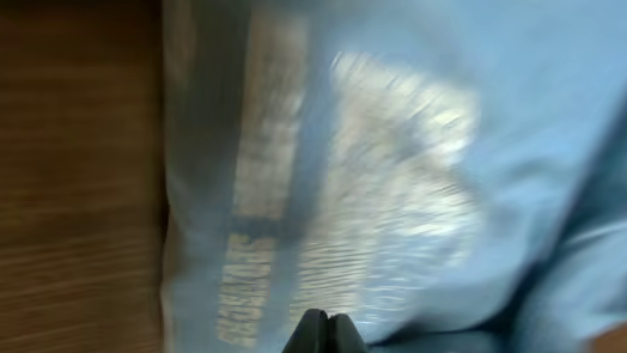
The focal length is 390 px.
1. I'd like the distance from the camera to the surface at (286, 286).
About 16.0 cm.
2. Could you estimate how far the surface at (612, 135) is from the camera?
Close to 17.0 cm.
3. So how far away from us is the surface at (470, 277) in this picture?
Looks like 18.4 cm.
